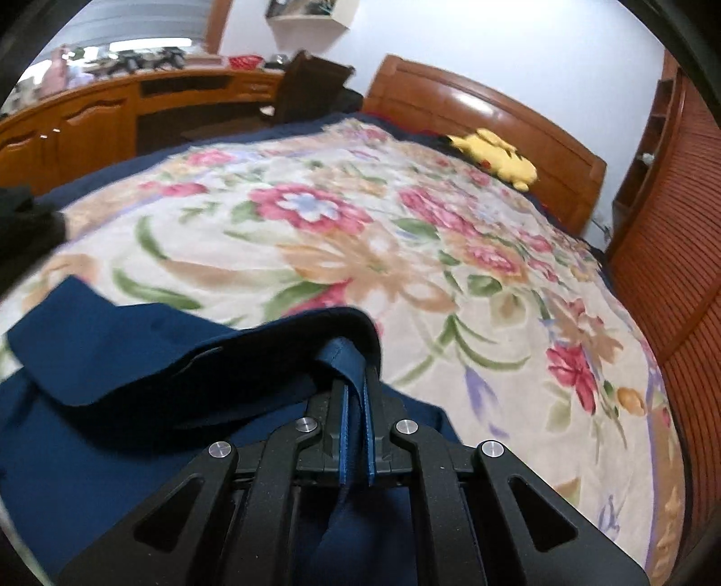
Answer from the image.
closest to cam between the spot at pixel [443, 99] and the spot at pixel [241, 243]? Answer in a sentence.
Of the two, the spot at pixel [443, 99] and the spot at pixel [241, 243], the one nearest the camera is the spot at pixel [241, 243].
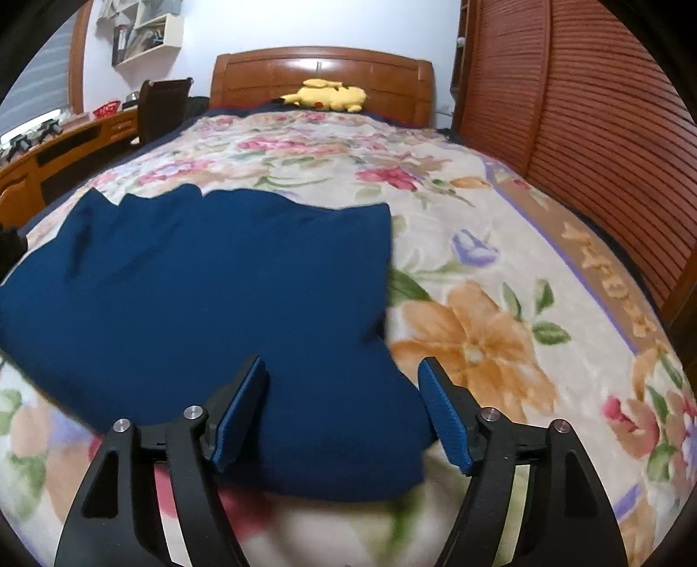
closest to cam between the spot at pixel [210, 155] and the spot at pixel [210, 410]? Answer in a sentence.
Of the two, the spot at pixel [210, 155] and the spot at pixel [210, 410], the one nearest the camera is the spot at pixel [210, 410].
